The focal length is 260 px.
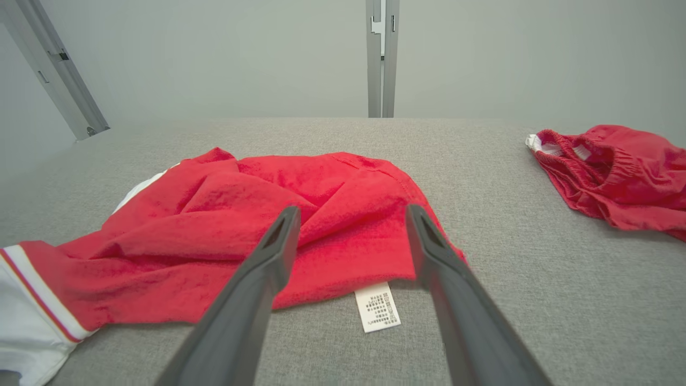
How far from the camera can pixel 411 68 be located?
0.695 meters

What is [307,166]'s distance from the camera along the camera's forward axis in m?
0.287

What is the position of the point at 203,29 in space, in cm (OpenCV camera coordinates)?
(-38.1, -45.0, 71.3)

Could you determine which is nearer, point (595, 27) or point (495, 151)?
point (495, 151)

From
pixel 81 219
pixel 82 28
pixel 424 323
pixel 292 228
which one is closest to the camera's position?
pixel 292 228

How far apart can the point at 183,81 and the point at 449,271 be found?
0.977 metres

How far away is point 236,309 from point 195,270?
162 mm

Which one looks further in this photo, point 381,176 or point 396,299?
point 381,176

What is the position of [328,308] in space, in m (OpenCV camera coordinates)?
(-0.009, 0.084, 0.191)

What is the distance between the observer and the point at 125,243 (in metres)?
0.192

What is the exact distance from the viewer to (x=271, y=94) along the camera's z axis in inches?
31.22

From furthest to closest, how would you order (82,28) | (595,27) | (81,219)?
(82,28) → (595,27) → (81,219)

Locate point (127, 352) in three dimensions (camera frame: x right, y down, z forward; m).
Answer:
(-0.155, 0.116, 0.184)

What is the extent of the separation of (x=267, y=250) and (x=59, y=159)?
586 mm

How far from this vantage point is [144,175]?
13.68 inches

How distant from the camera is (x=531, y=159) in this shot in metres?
0.319

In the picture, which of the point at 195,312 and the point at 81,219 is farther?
the point at 81,219

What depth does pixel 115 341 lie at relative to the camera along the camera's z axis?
18.9cm

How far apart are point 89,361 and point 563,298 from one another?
0.346m

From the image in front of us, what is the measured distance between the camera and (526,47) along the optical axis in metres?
0.619

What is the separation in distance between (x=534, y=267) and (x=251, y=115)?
0.836m

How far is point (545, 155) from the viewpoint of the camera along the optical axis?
28.7 cm

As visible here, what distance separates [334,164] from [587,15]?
2.349 feet
